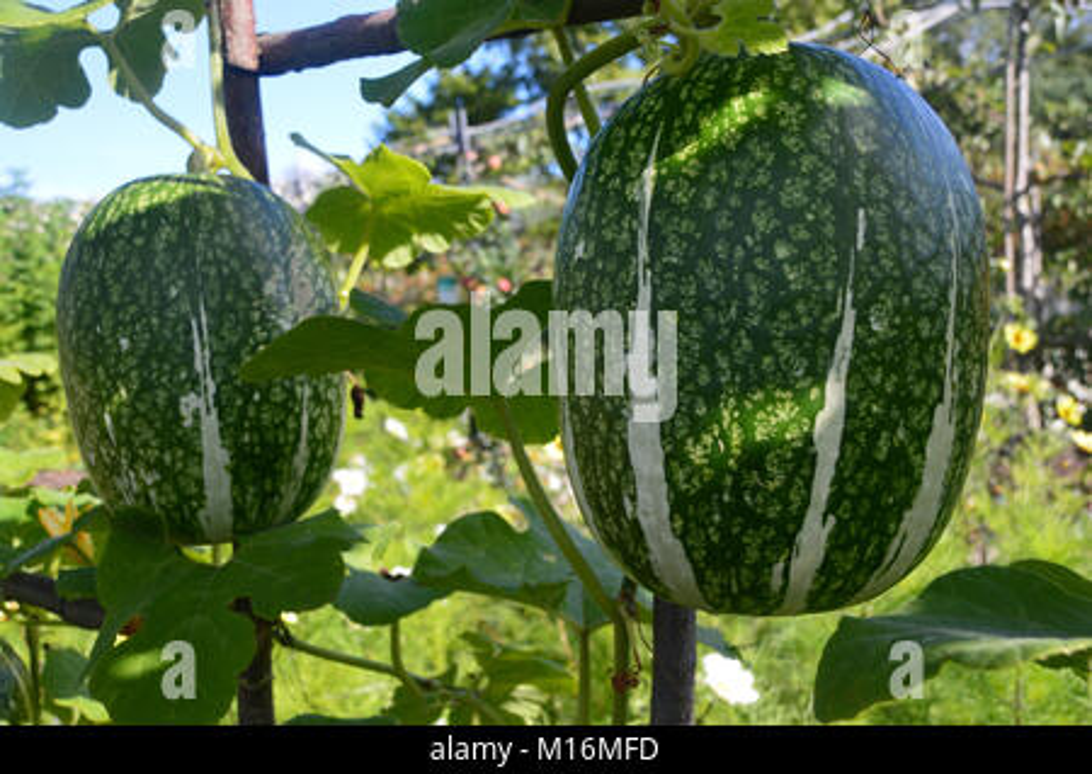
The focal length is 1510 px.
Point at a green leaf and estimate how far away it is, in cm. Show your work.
Position in the image: (404, 360)
Endpoints: (248, 360), (547, 377)
Apparent size = √((547 − 248)² + (377 − 360)²) = 299 px
Physical size ≈ 14.4 cm
Distance from the camera = focal length × physical size / apparent size = 1510 × 14.4 / 299 = 72.7 cm
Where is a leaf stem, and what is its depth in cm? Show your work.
Position in the image: (571, 556)
Endpoints: (498, 399), (624, 721)
Apparent size = √((624 − 498)² + (721 − 399)²) = 346 px
Physical size ≈ 16.9 cm
Distance from the camera = focal length × physical size / apparent size = 1510 × 16.9 / 346 = 73.8 cm
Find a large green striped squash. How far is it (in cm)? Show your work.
Position in the image: (775, 333)
Endpoints: (765, 610), (794, 47)
Apparent size = √((794 − 765)² + (610 − 47)²) = 564 px
Physical size ≈ 23.5 cm
Distance from the camera = focal length × physical size / apparent size = 1510 × 23.5 / 564 = 62.9 cm
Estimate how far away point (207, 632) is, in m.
0.778
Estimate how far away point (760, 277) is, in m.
0.612
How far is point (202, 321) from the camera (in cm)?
77.7
